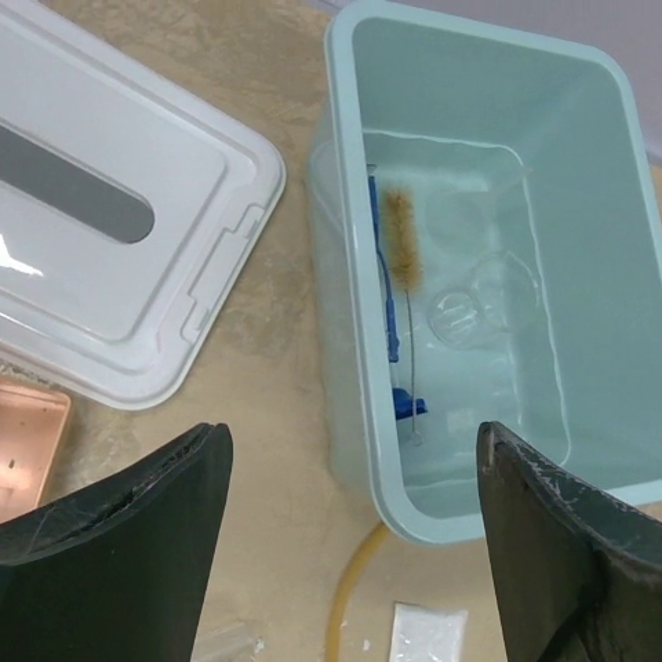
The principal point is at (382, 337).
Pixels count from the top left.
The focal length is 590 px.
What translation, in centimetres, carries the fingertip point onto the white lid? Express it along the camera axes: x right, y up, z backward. (-19.3, 8.6, -20.7)
